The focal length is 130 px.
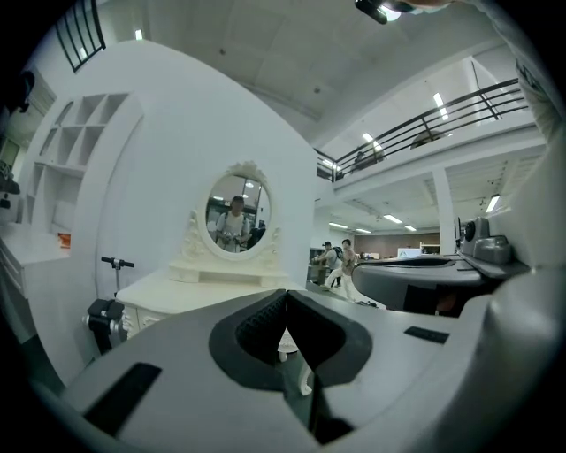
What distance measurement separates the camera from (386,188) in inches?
89.31

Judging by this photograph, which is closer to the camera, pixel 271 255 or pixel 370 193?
pixel 271 255

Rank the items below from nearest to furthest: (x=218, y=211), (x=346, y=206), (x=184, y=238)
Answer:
(x=184, y=238) → (x=218, y=211) → (x=346, y=206)

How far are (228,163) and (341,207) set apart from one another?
3.811 m

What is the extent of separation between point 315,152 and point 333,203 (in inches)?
97.74

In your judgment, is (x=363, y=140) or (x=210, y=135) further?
(x=363, y=140)

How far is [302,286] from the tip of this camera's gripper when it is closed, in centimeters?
105.0

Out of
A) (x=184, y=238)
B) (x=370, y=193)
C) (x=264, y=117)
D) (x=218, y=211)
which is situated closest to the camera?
(x=184, y=238)

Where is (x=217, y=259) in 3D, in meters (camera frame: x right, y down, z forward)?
(-0.431, 0.220, 0.775)

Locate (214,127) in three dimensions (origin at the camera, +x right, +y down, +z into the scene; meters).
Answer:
(-0.531, -0.728, 0.800)

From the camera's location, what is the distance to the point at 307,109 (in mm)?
3604

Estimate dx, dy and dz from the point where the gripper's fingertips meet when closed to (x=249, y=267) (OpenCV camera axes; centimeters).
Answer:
(-24.7, 23.4, 74.7)

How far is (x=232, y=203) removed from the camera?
887mm

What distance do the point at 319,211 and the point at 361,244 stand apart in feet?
8.822

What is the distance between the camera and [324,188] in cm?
324.5

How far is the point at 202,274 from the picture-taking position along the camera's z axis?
0.660m

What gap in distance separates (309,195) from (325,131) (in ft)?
14.102

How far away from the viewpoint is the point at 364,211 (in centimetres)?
380.0

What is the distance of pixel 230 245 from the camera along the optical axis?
0.849m

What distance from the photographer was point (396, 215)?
378.4 centimetres

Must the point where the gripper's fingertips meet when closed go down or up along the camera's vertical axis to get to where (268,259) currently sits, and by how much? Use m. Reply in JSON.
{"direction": "down", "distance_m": 0.194}

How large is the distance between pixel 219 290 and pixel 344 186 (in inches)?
126.09

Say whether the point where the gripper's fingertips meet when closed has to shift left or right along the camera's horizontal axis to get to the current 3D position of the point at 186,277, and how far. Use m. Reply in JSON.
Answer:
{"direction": "left", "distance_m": 0.549}

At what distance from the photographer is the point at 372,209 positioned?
3.913 metres

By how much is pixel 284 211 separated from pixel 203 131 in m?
0.864

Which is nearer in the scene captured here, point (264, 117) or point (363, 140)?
point (264, 117)

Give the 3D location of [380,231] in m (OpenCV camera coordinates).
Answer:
(4.302, 0.292, 5.293)
